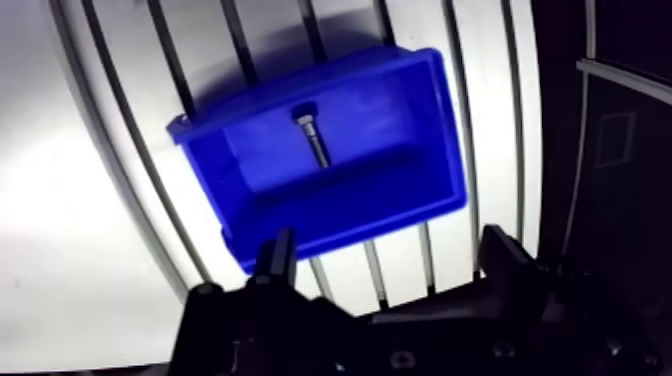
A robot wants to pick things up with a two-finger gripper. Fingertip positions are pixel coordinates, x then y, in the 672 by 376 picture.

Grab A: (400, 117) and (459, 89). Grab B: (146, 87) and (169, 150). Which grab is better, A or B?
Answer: A

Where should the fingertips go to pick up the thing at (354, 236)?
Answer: [[289, 48], [306, 119]]

